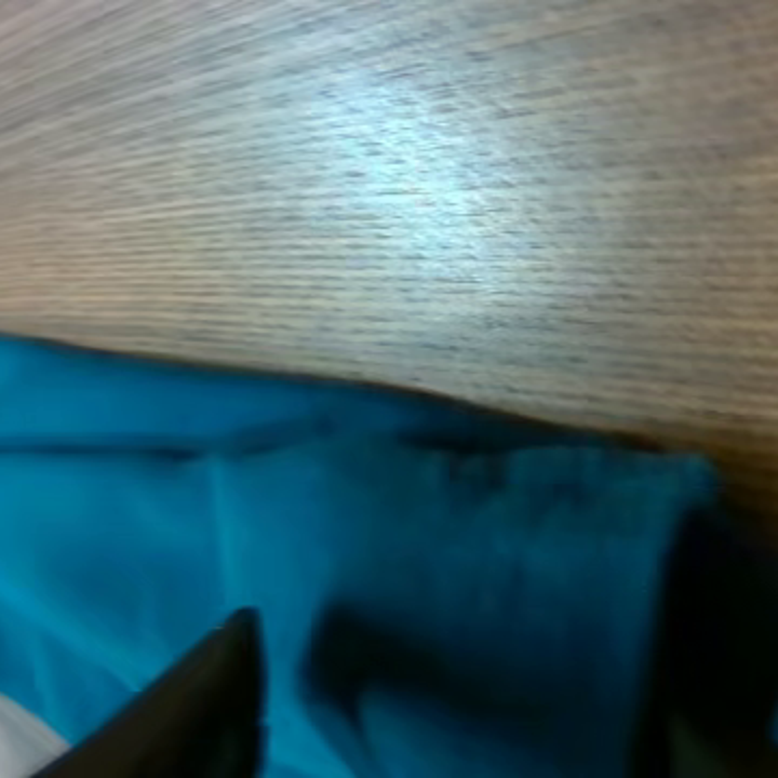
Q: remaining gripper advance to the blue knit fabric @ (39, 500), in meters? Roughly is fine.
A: About 0.10 m.
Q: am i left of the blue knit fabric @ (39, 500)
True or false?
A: False.
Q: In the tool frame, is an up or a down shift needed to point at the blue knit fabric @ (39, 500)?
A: Down.
